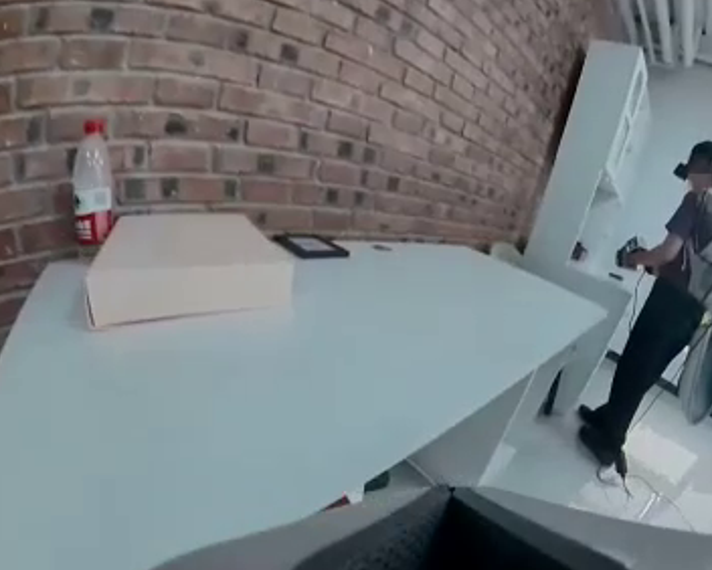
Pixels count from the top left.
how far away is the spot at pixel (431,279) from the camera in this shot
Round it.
About 68 centimeters
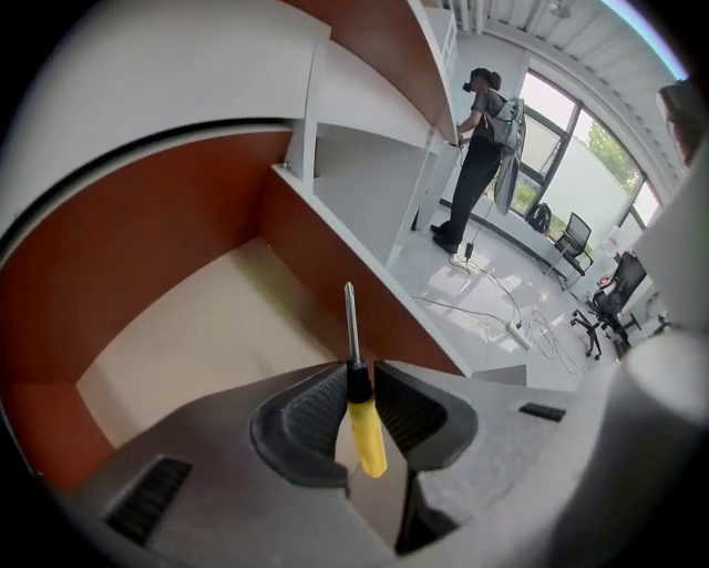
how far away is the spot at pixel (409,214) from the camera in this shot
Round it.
About 89 centimeters
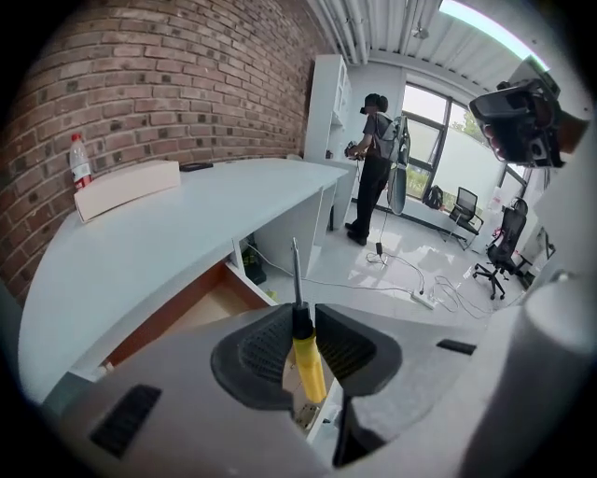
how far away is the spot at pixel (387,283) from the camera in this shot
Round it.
About 108 centimeters
